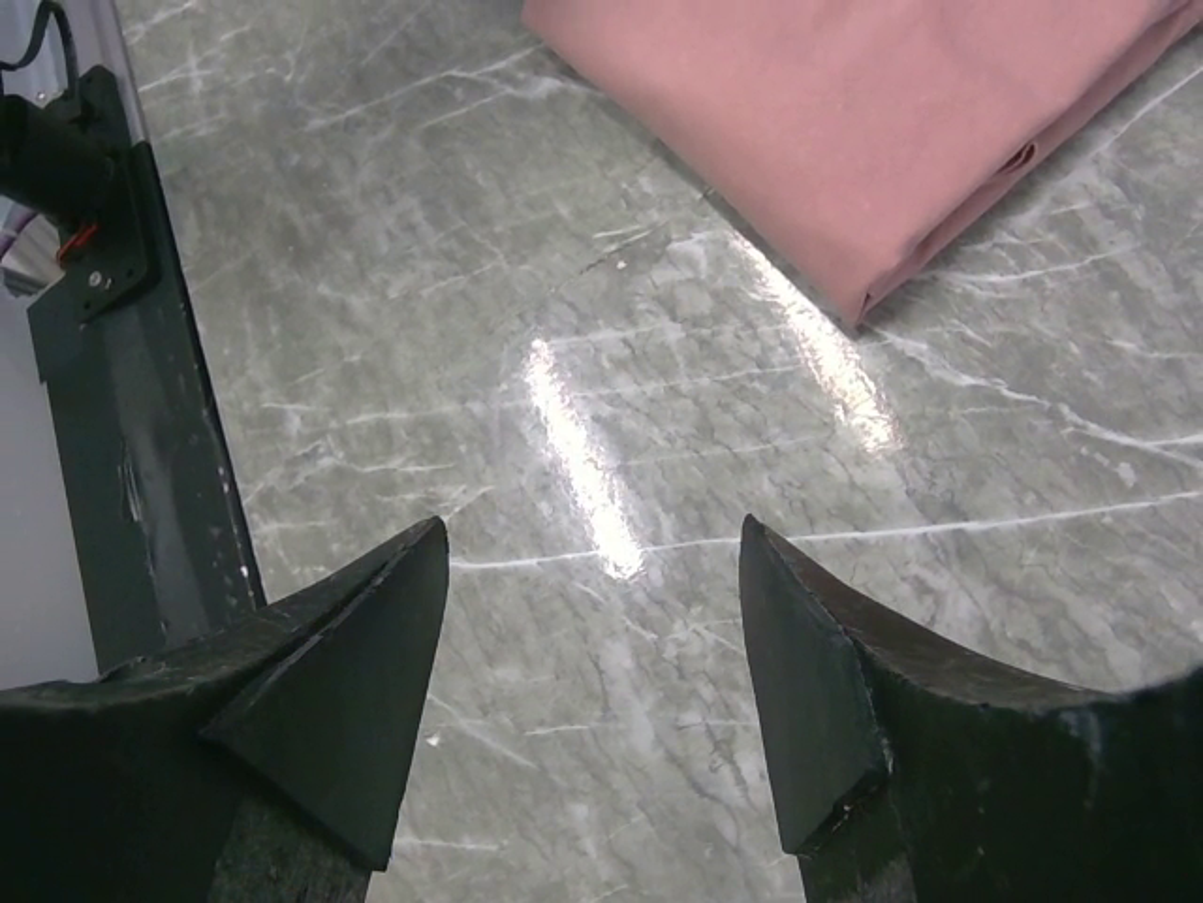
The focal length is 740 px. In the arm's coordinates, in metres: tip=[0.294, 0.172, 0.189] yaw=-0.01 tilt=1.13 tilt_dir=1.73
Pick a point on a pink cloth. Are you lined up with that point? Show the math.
Pink cloth: at (861, 126)
Where the gripper would land, going straight down: (748, 582)
Offset right in the picture ≈ 0.060 m
Offset up in the picture ≈ 0.189 m
Picture right, in the arm's axes = (cos(yaw), sin(yaw)) = (cos(-0.01), sin(-0.01)) = (1.000, -0.010)
Picture up, in the arm's axes = (-sin(yaw), cos(yaw)) = (0.010, 1.000)
Move = offset right × picture right + offset up × picture up = 0.060 × (1.000, -0.010) + 0.189 × (0.010, 1.000) = (0.062, 0.188) m
New position = tip + move = (0.294, 0.172) + (0.062, 0.188) = (0.356, 0.360) m
Distance to move = √(0.062² + 0.188²) = 0.198 m
Lined up (within 0.02 m)? 0.198 ≥ 0.02, so no
